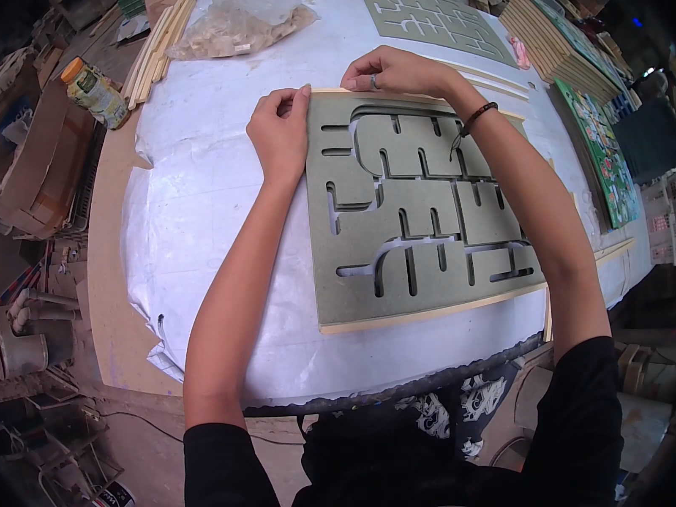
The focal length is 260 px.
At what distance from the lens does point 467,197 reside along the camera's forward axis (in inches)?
12.56

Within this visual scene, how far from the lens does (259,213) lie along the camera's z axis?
0.26 meters

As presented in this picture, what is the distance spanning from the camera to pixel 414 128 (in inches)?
12.79

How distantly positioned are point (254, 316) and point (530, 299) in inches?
16.48

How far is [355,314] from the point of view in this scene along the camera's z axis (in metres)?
0.28

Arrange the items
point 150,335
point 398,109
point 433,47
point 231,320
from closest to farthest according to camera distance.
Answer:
1. point 231,320
2. point 150,335
3. point 398,109
4. point 433,47

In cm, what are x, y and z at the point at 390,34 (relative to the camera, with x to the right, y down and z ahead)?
(11.1, -44.6, 38.4)

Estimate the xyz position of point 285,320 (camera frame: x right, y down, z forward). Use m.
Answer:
(-0.061, 0.080, 0.298)

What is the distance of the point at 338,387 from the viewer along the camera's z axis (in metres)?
0.29

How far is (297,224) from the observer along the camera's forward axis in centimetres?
31.5

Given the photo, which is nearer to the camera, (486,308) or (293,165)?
(293,165)

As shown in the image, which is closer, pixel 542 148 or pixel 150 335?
pixel 150 335

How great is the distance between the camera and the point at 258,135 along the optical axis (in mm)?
265

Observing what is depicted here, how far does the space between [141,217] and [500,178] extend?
451 mm

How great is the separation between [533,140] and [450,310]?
0.42 metres

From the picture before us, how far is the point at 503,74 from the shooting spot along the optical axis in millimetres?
397

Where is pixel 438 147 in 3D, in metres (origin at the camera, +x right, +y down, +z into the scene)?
(0.142, -0.149, 0.326)

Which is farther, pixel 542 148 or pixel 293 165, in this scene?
pixel 542 148

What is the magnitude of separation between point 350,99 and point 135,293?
15.35 inches

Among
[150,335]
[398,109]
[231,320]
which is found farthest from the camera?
[398,109]

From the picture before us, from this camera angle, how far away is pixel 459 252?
0.992 ft

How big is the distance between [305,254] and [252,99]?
9.64 inches

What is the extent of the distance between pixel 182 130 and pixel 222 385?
0.35 m
